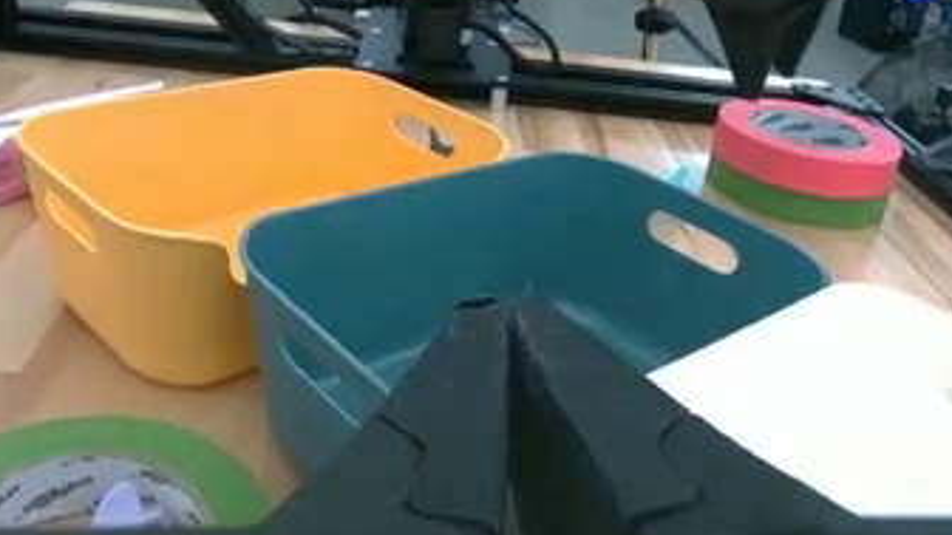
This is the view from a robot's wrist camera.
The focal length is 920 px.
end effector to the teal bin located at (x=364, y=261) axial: 24.5 cm
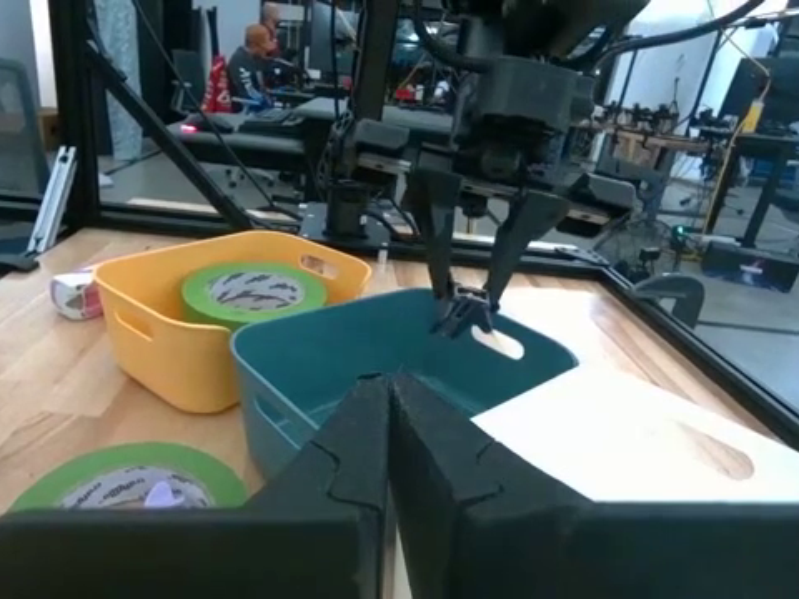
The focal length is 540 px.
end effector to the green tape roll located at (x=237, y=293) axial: 31.2 cm
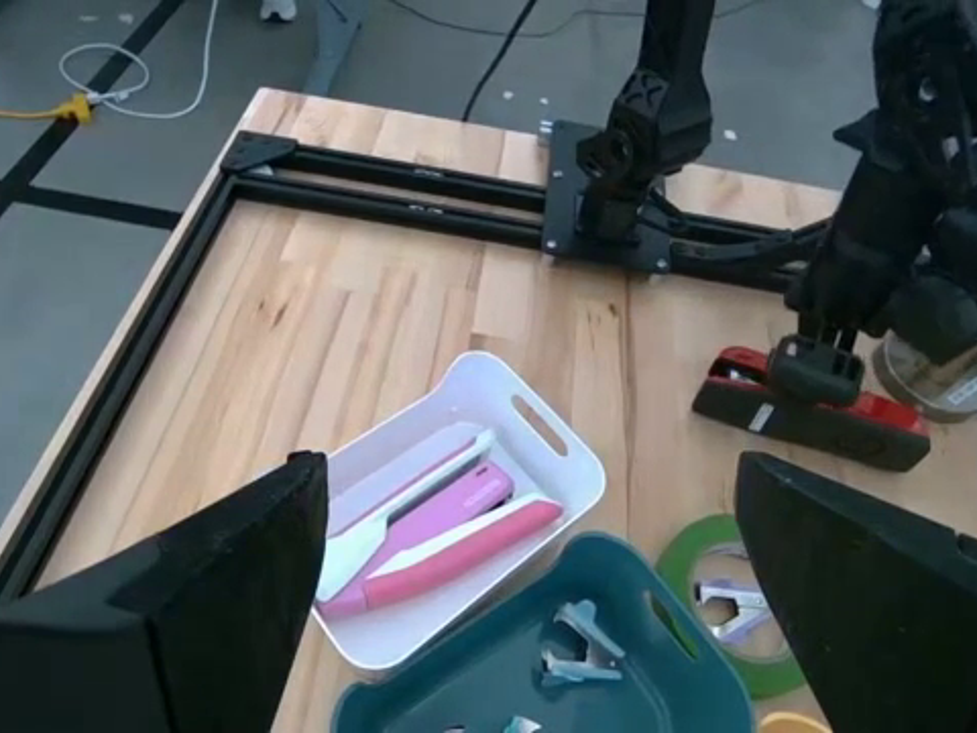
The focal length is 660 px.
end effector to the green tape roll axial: 23.7 cm
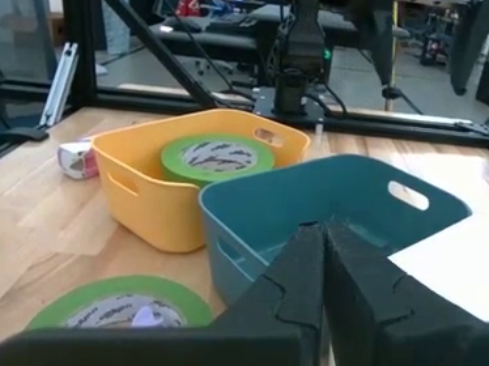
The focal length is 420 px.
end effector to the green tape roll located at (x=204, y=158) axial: 31.2 cm
